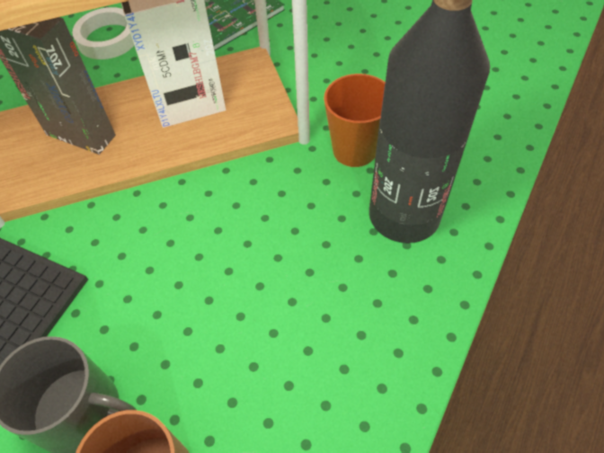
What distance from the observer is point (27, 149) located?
736mm

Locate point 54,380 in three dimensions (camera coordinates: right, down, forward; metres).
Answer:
(-0.261, 0.163, 0.568)

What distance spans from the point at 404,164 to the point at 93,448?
1.267 ft

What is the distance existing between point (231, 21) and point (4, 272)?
52.1cm

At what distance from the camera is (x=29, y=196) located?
0.691 meters

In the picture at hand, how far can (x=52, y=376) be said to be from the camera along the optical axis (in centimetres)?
56.1

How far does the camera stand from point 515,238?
63.23 inches

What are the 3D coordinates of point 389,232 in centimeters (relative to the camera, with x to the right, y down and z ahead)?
(10.3, 0.7, 64.9)

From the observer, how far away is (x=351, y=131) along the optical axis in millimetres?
655

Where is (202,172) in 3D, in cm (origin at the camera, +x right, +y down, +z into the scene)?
(-13.3, -7.3, 72.8)

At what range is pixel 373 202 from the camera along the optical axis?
2.111 feet

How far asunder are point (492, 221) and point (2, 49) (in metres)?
0.612

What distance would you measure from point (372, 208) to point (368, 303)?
0.375ft

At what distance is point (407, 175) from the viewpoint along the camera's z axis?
55.6cm

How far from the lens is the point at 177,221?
0.685 m

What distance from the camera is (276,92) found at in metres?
0.782
